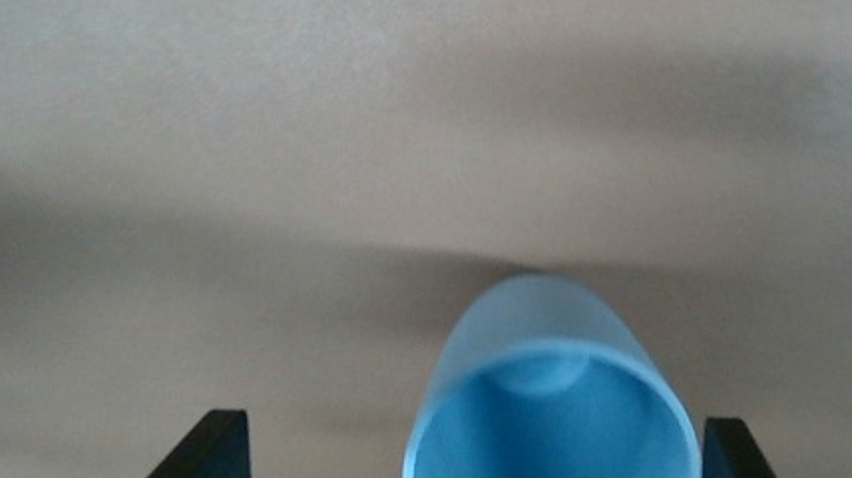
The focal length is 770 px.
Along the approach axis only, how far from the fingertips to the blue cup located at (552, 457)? 104 mm
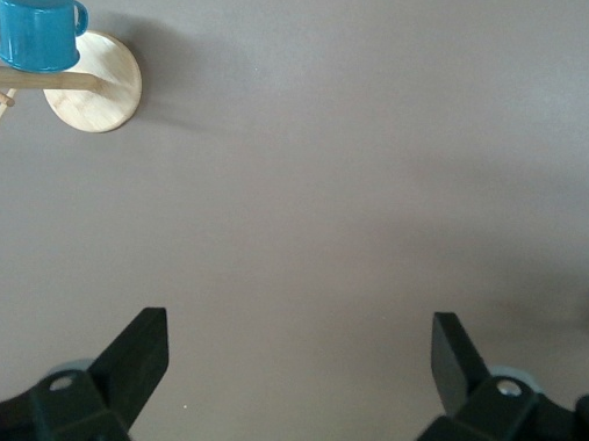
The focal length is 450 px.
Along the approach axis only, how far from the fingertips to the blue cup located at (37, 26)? 286 mm
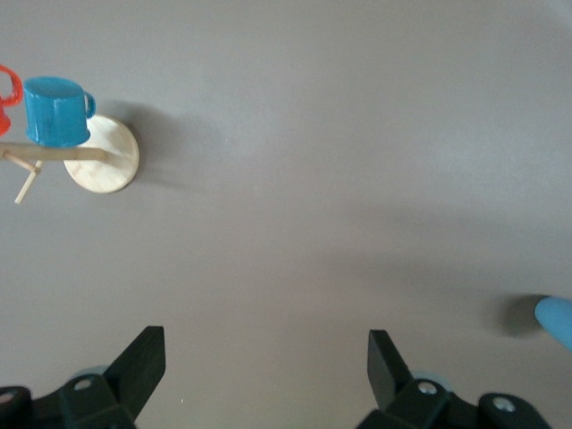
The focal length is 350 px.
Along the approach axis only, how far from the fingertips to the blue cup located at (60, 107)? 287 mm
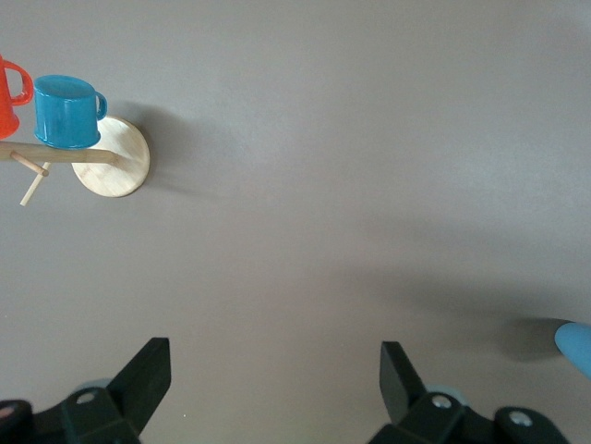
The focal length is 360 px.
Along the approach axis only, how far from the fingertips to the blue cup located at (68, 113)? 287 mm
